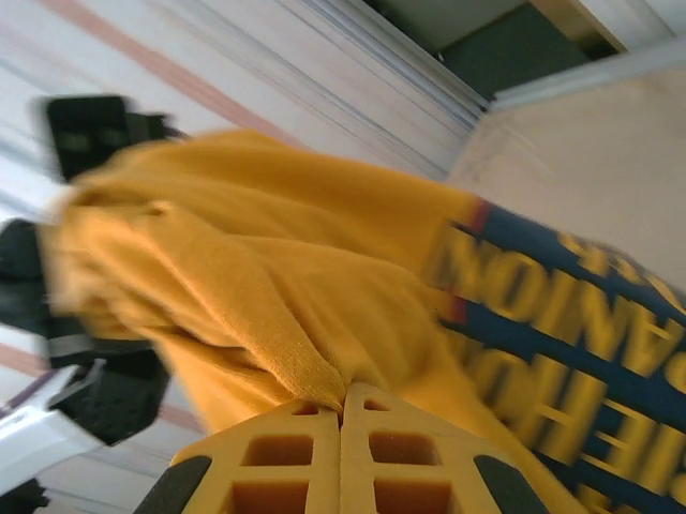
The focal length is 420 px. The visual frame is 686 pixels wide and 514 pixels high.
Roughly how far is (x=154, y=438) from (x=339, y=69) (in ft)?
2.402

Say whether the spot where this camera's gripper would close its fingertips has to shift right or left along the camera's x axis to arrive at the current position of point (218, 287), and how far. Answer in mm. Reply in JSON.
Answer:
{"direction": "left", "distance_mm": 27}

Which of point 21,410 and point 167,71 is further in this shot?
point 167,71

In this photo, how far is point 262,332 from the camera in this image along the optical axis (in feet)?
0.286

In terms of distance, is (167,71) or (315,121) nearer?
(167,71)

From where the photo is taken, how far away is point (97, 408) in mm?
291

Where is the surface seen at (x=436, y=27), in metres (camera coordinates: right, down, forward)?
(0.765, -1.804, 3.329)

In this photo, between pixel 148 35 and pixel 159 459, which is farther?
pixel 159 459

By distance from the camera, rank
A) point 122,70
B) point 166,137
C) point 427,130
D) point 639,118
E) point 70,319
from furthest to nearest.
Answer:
point 427,130, point 122,70, point 639,118, point 166,137, point 70,319

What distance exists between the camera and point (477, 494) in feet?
0.180

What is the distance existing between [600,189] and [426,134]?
1.324 feet

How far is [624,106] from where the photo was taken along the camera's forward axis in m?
0.473

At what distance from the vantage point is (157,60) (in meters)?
0.658

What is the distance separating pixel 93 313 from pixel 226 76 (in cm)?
63.5

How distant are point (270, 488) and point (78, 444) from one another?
33.2 centimetres

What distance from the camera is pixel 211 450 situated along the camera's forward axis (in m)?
0.066

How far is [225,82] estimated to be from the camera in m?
0.692

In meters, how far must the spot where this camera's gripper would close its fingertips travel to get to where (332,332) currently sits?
0.016

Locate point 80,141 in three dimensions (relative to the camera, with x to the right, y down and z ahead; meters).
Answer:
(-0.127, -0.055, 0.204)

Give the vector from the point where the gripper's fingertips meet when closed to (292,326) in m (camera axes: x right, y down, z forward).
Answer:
(-0.011, -0.019, -0.005)

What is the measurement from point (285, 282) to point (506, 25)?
330.8cm

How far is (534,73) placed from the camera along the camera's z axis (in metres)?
2.190

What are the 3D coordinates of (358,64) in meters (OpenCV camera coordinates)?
(0.032, -0.334, 0.740)

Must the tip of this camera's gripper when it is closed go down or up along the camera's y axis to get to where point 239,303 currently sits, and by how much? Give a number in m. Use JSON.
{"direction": "up", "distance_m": 0.023}

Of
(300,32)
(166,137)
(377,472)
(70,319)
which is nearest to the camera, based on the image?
(377,472)

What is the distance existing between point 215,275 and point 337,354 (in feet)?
0.103

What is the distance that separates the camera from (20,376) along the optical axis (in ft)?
2.252
